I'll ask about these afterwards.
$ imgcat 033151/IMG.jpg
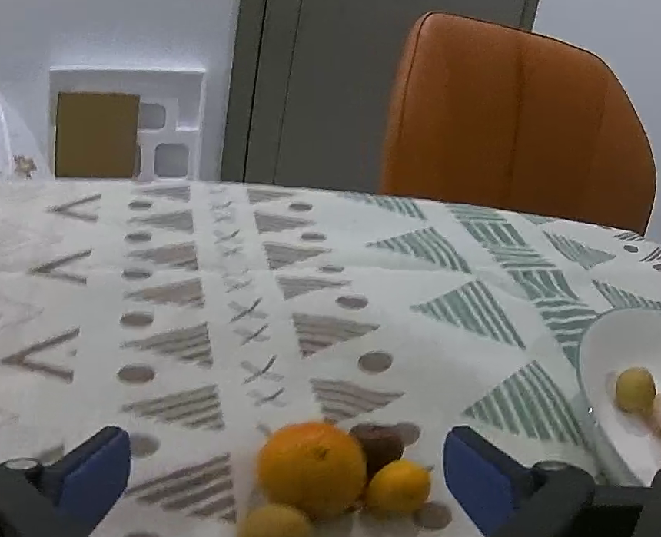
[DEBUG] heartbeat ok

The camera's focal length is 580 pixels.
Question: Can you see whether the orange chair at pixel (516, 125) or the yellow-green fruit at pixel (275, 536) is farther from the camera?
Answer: orange chair

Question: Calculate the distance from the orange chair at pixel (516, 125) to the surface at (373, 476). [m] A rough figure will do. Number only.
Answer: 0.68

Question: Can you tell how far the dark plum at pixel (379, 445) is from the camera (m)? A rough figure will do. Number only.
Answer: 0.24

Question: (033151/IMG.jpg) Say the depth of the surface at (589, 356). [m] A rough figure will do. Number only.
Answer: 0.30

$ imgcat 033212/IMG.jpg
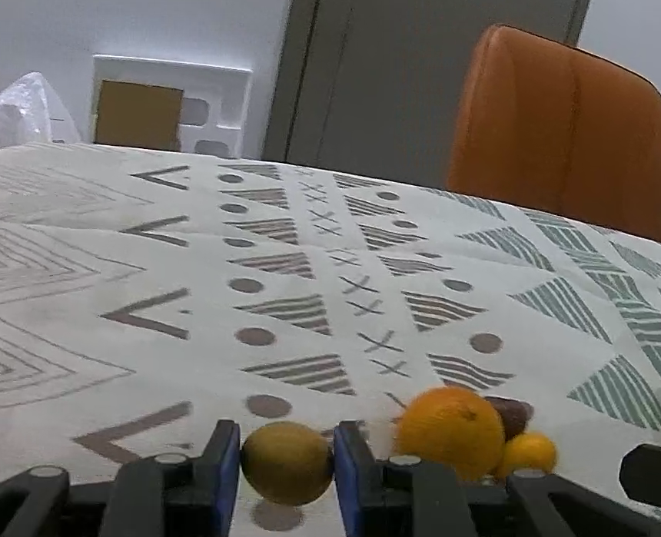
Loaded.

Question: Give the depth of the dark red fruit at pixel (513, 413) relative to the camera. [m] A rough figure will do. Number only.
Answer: 0.24

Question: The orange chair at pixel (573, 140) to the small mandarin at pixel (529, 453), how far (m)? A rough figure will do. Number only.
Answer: 0.69

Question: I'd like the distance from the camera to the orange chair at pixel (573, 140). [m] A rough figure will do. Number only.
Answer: 0.79

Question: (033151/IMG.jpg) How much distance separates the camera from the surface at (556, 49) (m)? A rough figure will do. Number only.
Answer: 0.79

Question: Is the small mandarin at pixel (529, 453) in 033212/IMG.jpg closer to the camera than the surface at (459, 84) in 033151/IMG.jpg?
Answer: yep

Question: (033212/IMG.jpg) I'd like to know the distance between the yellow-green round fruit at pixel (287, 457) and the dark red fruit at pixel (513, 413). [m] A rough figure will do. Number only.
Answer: 0.15

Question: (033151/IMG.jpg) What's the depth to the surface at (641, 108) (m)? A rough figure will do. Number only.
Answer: 1.19

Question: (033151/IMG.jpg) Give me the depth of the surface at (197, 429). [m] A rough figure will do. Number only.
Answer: 0.24

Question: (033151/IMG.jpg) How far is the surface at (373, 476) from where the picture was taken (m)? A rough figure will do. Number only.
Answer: 0.24

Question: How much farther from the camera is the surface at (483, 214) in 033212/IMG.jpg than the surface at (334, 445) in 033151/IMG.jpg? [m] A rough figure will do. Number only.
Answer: 0.26

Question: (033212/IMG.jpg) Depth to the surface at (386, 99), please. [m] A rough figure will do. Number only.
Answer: 1.67

